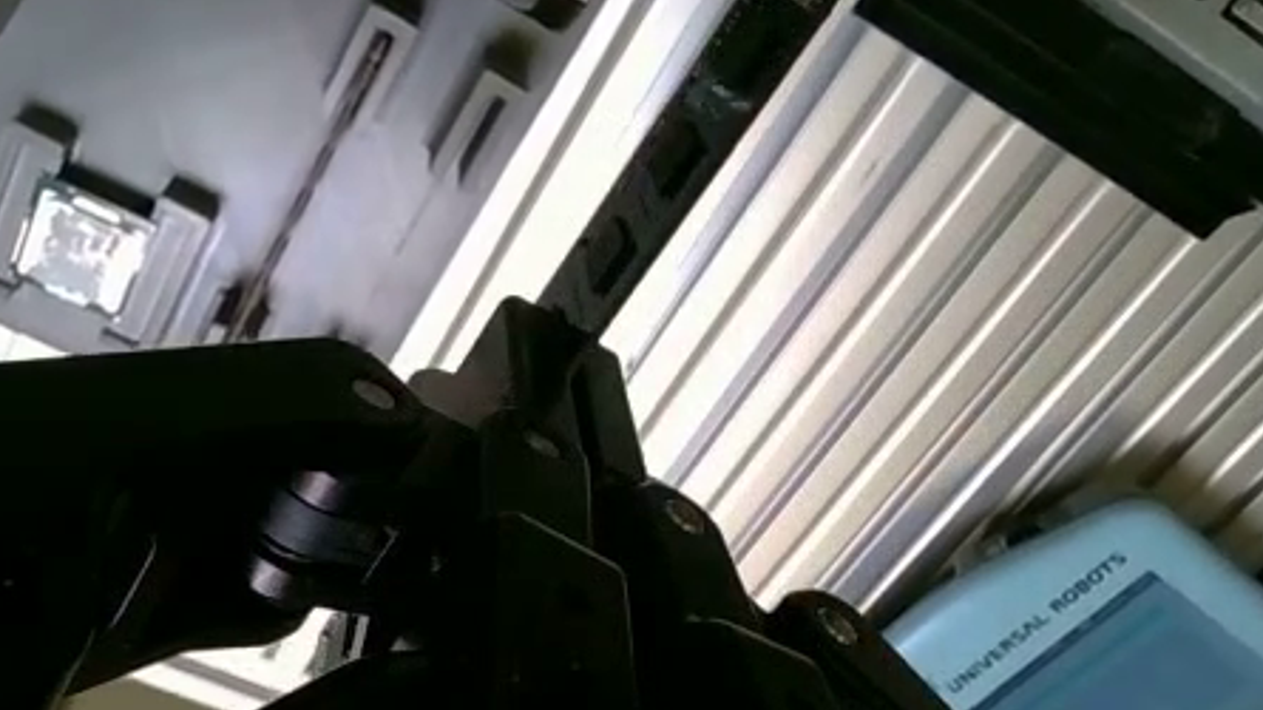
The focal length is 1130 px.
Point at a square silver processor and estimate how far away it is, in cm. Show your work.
Location: (83, 248)
Edges: (25, 225), (140, 275)
Apparent size = √((140 - 25)² + (275 - 225)²) = 125 px
Actual size ≈ 3.7 cm
Distance from the camera = focal length · actual size / apparent size = 1130 · 3.7 / 125 = 33.4 cm
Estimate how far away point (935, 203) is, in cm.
36.1
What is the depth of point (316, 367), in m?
0.108
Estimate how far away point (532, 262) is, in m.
0.370
